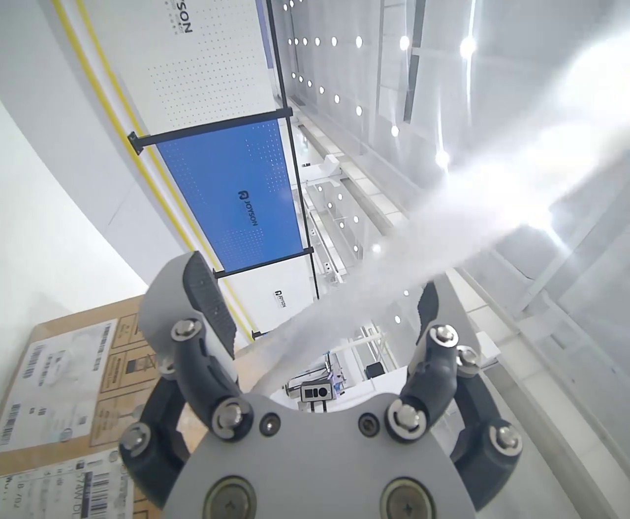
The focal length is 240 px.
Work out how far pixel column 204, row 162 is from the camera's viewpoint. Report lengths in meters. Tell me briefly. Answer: From the viewpoint of this photo, pixel column 204, row 162 is 1.882 meters away.
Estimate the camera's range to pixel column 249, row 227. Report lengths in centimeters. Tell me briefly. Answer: Pixel column 249, row 227 has a depth from the camera of 236.4 centimeters.
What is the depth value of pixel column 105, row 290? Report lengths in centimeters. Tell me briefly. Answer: In camera coordinates, pixel column 105, row 290 has a depth of 33.4 centimeters.
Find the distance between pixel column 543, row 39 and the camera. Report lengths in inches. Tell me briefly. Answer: Pixel column 543, row 39 has a depth from the camera of 89.8 inches.
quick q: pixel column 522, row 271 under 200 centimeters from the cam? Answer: nope
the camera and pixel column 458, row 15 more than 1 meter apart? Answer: yep
